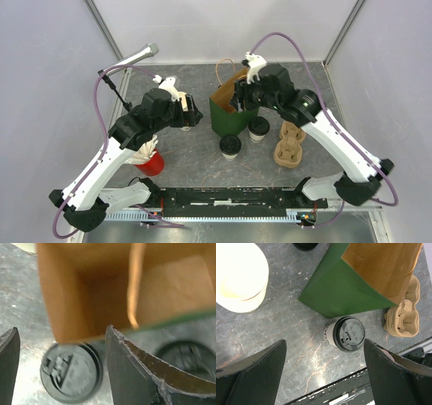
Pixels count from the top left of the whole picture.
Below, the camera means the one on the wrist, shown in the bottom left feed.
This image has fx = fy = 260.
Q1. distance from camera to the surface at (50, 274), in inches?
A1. Depth: 9.6 in.

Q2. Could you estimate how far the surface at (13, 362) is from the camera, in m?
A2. The camera is 0.127 m from the surface at (13, 362).

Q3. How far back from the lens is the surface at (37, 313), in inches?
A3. It's 19.4 in away.

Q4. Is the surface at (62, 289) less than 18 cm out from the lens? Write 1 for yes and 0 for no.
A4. 0

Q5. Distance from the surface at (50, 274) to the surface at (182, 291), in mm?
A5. The distance is about 292 mm.

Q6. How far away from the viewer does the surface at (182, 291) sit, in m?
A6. 0.473 m from the camera.

